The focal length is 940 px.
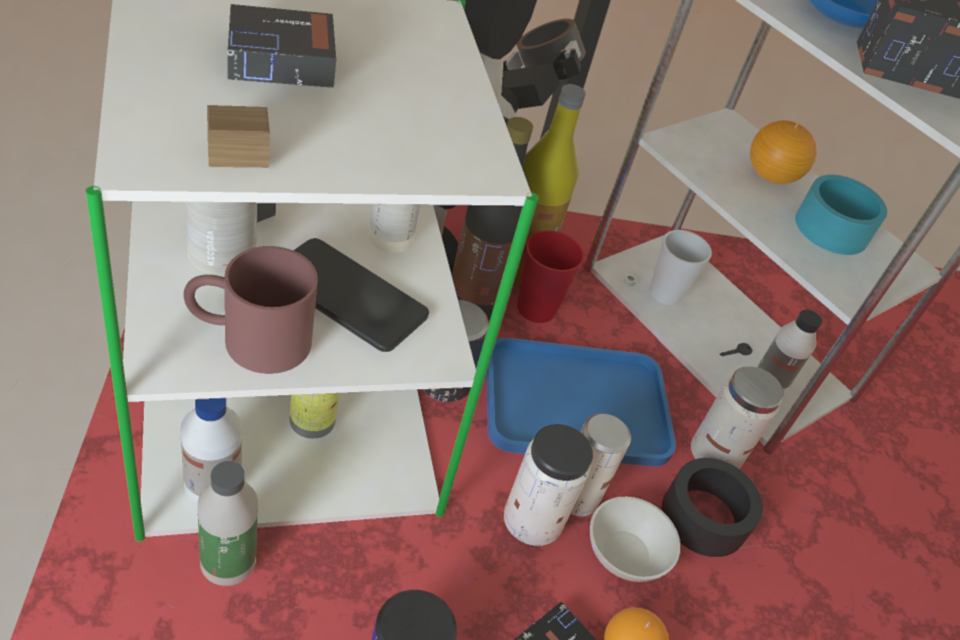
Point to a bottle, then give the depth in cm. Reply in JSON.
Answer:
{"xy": [208, 442], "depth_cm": 92.9}

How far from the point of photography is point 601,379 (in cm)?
124.1

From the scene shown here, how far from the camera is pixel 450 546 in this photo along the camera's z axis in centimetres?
103.2

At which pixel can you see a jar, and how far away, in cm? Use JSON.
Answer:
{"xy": [738, 416], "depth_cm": 109.1}

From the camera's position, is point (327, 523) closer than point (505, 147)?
No

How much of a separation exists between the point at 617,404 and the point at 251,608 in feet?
1.711

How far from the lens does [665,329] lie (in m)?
1.321

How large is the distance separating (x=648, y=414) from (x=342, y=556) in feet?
1.447

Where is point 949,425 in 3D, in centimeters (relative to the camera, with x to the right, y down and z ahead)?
(65.2, 14.7, 130.9)

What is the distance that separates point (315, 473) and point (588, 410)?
14.10 inches

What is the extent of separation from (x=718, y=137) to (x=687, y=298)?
24.4 centimetres

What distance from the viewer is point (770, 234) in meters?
1.129

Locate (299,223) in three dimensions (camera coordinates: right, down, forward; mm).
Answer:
(-191, -102, 995)

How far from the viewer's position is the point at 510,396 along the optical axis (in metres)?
1.191

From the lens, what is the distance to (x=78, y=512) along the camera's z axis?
977mm

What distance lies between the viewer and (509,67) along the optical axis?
139.8cm

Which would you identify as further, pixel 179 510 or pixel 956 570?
pixel 956 570

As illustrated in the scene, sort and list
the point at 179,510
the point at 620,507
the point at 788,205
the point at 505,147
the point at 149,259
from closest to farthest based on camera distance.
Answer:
the point at 505,147
the point at 149,259
the point at 179,510
the point at 620,507
the point at 788,205

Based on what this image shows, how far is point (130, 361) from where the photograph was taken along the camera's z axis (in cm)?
83.1
